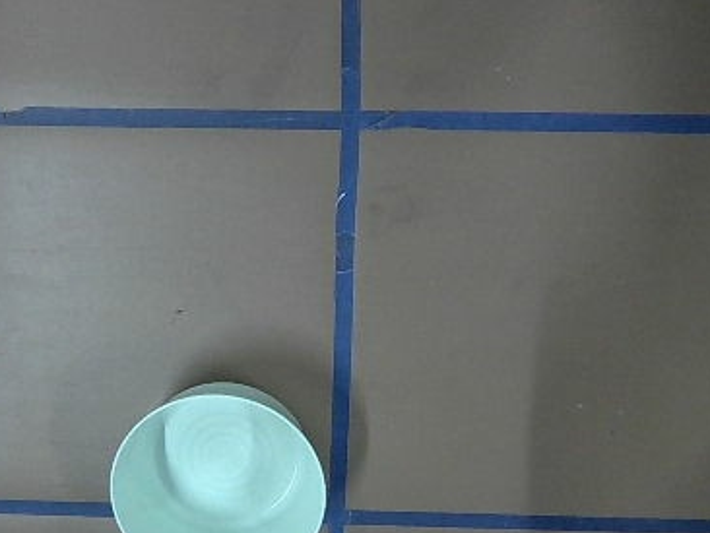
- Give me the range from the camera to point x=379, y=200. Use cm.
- Maybe 48.9 cm.
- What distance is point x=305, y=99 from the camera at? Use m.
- About 0.473 m.
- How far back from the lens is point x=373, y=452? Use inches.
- Estimated at 20.9 in.
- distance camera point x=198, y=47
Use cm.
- About 46.4 cm.
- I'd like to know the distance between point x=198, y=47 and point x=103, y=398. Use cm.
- ~20.8 cm
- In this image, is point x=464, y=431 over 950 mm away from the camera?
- No
